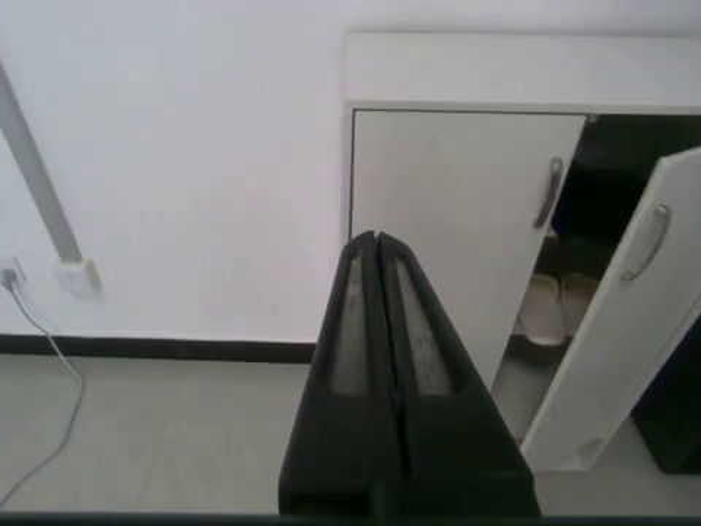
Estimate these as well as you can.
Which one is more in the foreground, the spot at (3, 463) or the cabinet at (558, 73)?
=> the cabinet at (558, 73)
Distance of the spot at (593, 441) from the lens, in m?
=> approx. 0.891 meters
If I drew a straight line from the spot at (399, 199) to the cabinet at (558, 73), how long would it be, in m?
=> approx. 0.229 meters
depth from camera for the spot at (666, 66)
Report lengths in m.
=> approx. 0.576 meters
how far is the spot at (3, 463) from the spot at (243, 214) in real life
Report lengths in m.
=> approx. 0.692 meters
